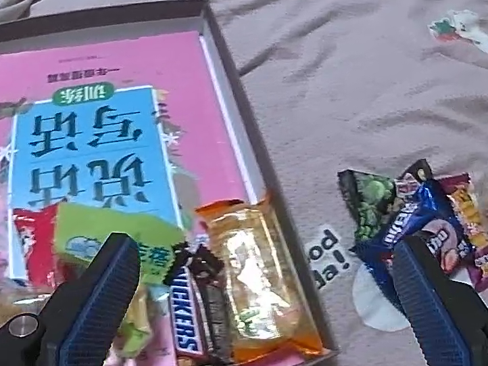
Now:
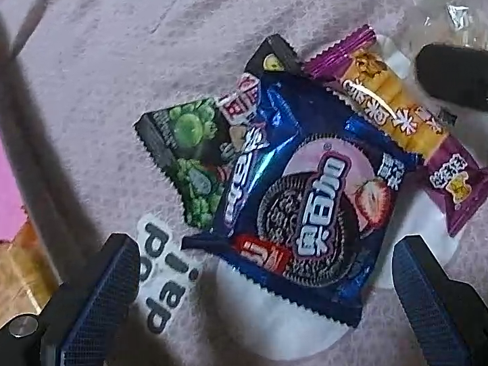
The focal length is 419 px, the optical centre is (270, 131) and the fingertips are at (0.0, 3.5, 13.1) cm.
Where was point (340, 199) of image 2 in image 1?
[438, 252]
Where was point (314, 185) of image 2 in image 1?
[430, 240]
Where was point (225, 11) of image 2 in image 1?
[395, 130]
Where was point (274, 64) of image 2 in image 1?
[422, 174]
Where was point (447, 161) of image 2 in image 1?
[486, 255]
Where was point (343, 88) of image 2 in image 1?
[451, 201]
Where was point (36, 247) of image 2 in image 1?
[274, 216]
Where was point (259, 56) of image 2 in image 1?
[415, 167]
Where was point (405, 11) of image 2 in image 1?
[484, 173]
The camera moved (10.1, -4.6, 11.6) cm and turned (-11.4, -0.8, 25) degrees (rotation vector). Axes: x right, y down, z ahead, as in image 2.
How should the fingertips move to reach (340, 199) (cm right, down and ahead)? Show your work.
In image 1: (438, 252)
Lens distortion: too large to triangulate
Estimated depth ≈ 13.6 cm
Right of the camera = (x - centre x) * depth / focal length = (340 - 270) * 13.6 / 419 = 2.3 cm
Down from the camera = (y - centre y) * depth / focal length = (199 - 131) * 13.6 / 419 = 2.2 cm
Offset = (right, down, depth) - fingertips = (2.3, 2.2, 13.6) - (0.0, 3.5, 13.1) = (2.3, -1.3, 0.5) cm
Between the fingers? maybe
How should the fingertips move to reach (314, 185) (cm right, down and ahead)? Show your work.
In image 1: (430, 240)
Lens distortion: too large to triangulate
Estimated depth ≈ 13.4 cm
Right of the camera = (x - centre x) * depth / focal length = (314 - 270) * 13.4 / 419 = 1.4 cm
Down from the camera = (y - centre y) * depth / focal length = (185 - 131) * 13.4 / 419 = 1.7 cm
Offset = (right, down, depth) - fingertips = (1.4, 1.7, 13.4) - (0.0, 3.5, 13.1) = (1.4, -1.8, 0.3) cm
Between the fingers? maybe
